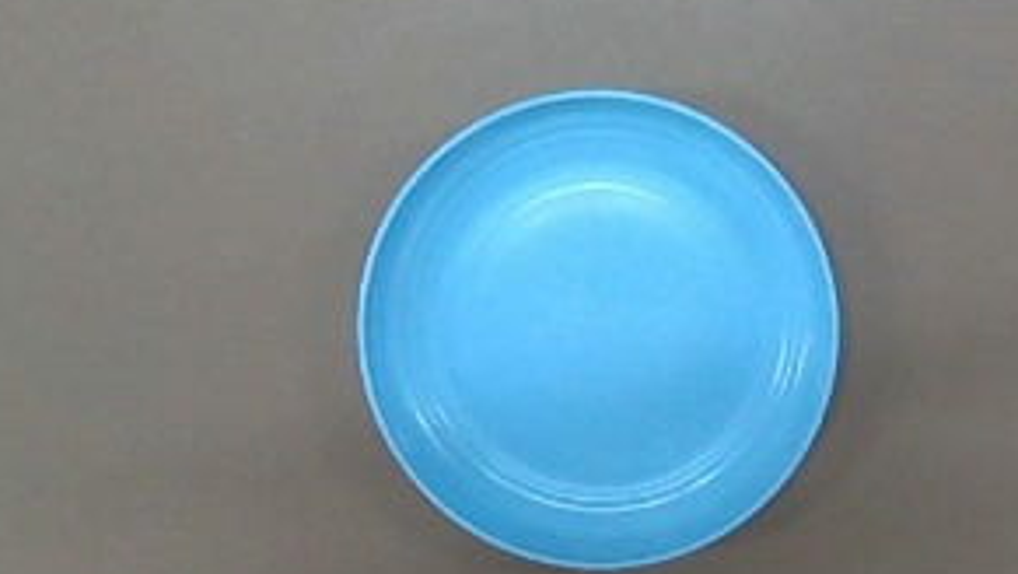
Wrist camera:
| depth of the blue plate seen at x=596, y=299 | 57.2cm |
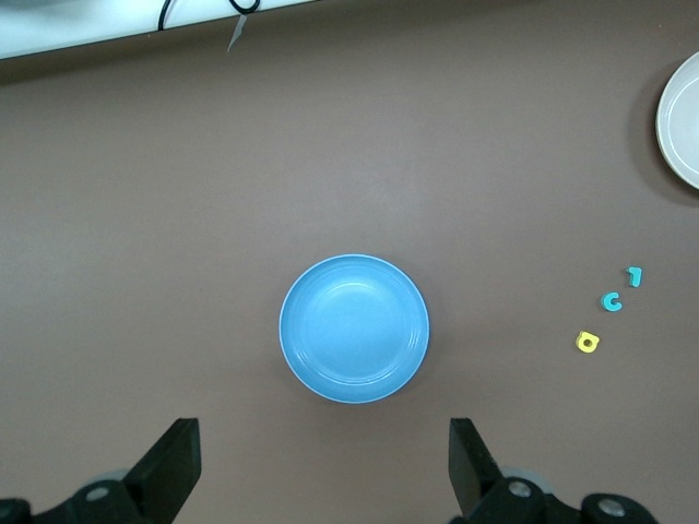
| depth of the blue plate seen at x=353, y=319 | 57.2cm |
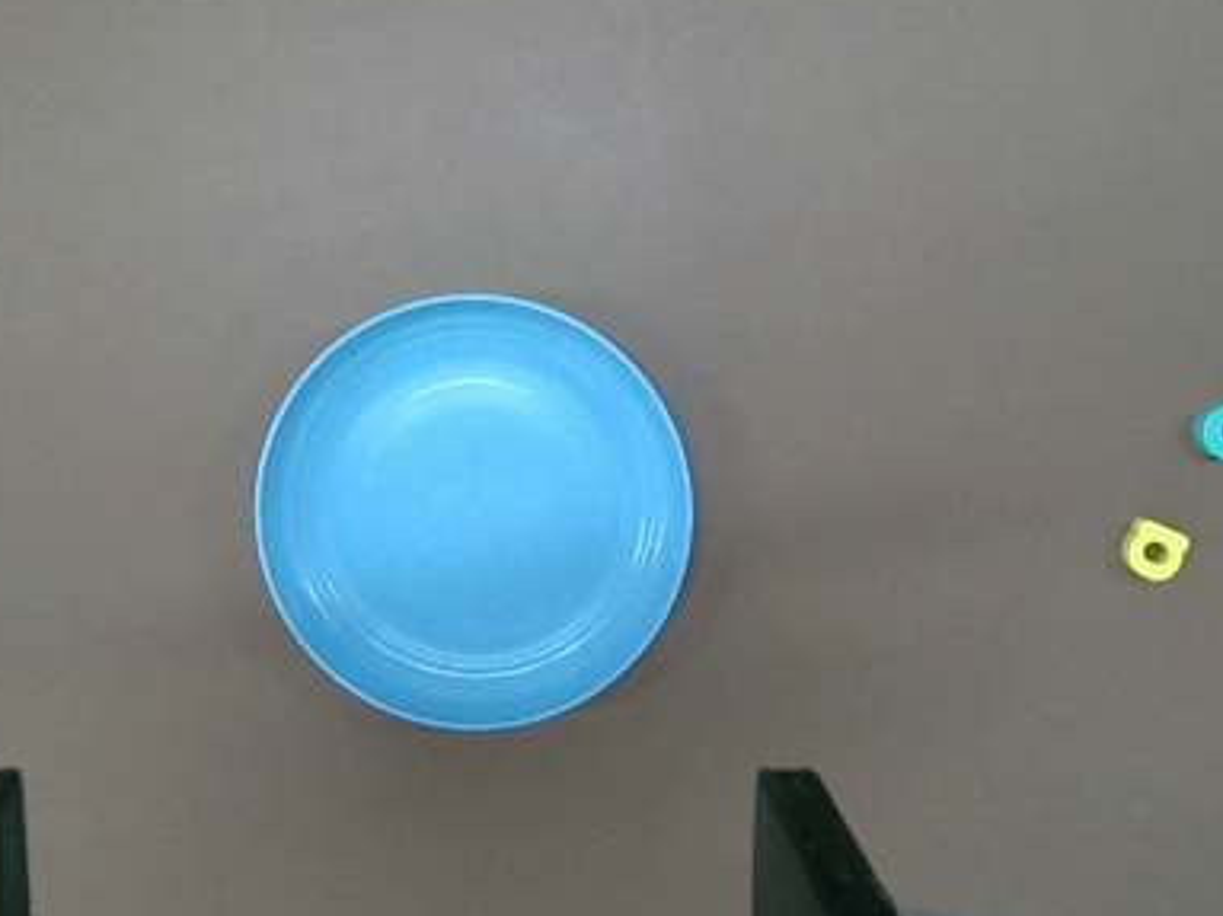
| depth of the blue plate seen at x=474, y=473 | 57.3cm |
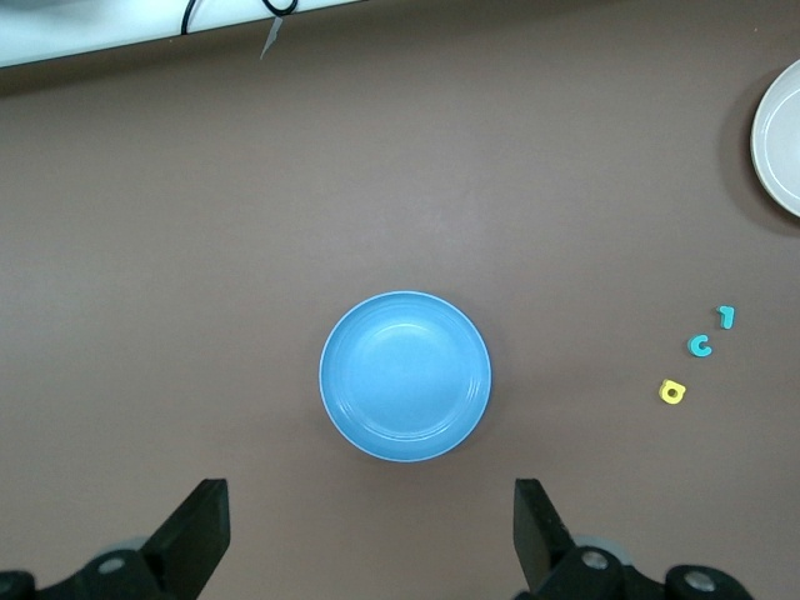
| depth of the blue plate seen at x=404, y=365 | 57.2cm |
